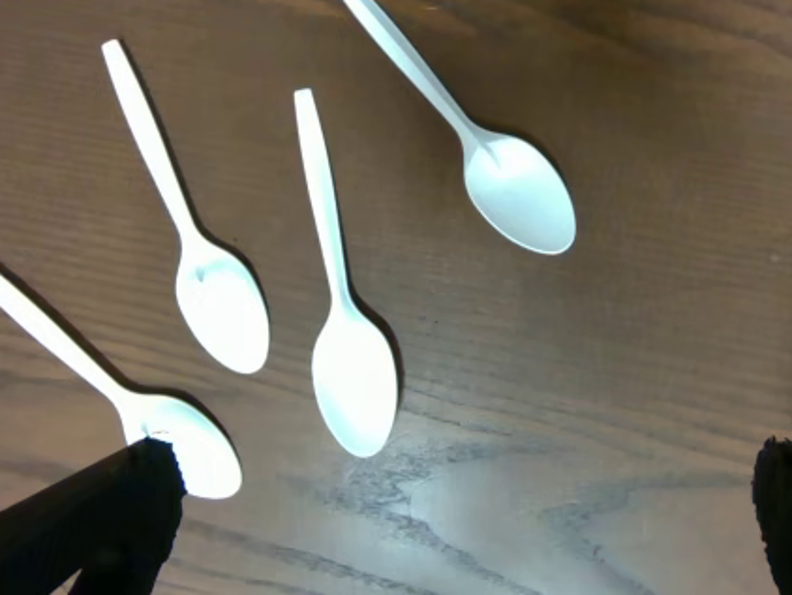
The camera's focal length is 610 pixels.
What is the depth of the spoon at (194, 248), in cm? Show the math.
Actual span ≈ 15.1 cm
Edges: (113, 85), (255, 371)
Span in pixels = sqrt((255 - 113)^2 + (371 - 85)^2) = 319 px
Distance from the camera = focal length * actual span / span in pixels = 610 * 15.1 / 319 = 28.9 cm
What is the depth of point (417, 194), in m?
0.280
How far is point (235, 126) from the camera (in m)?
0.284
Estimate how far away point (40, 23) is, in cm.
28.8
